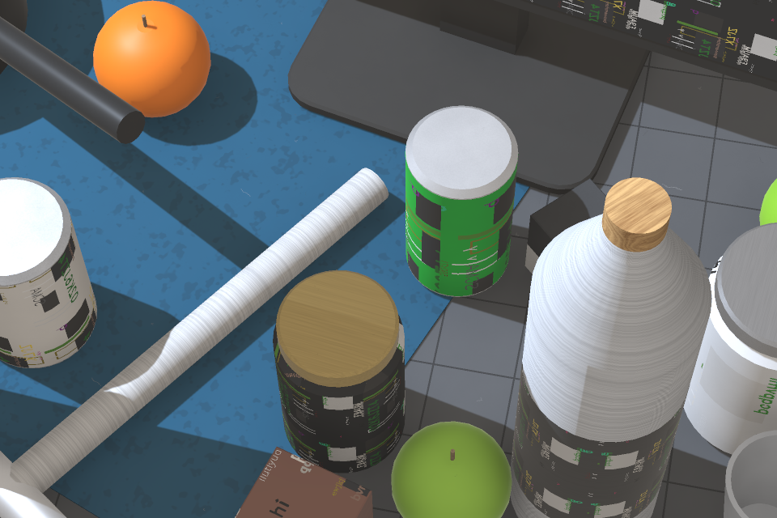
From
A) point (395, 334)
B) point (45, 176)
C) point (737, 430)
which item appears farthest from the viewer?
point (45, 176)

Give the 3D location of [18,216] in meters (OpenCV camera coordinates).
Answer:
(-0.215, -0.025, 1.059)

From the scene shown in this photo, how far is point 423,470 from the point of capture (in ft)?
3.38

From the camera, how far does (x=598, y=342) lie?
86.1 centimetres

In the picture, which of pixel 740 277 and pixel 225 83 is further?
pixel 225 83

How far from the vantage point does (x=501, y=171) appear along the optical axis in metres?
1.06

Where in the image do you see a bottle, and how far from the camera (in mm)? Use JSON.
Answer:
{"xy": [607, 360], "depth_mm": 865}

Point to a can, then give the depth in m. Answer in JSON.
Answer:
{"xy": [460, 199], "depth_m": 1.053}

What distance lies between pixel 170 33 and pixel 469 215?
0.817 ft

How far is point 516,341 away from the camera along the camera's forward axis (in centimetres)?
114.0

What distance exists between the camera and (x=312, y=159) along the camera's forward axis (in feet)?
3.97

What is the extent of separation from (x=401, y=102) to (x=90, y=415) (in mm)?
302

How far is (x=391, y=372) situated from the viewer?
1.01m

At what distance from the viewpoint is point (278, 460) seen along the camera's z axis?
3.329ft

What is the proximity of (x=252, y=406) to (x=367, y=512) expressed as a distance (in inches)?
5.17

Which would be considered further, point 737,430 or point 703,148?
point 703,148

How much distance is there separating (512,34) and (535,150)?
0.08 m

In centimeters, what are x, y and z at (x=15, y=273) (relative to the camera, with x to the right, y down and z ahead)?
(-21.2, 0.8, 104.0)

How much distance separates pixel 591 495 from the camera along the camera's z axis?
39.08 inches
